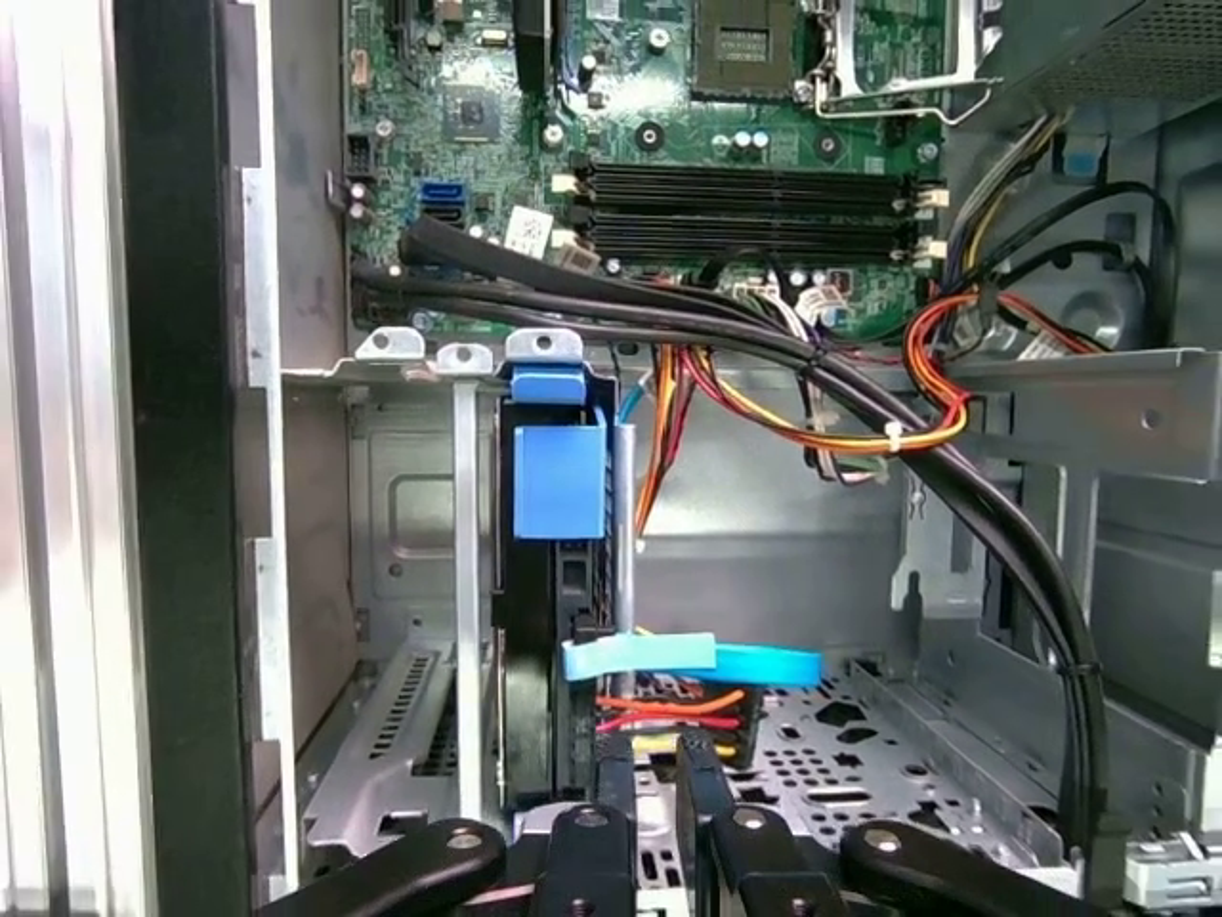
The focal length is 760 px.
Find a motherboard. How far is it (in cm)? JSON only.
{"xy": [634, 138], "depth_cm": 30.5}
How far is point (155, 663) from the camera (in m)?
0.152
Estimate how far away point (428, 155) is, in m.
0.298
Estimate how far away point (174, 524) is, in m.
0.150
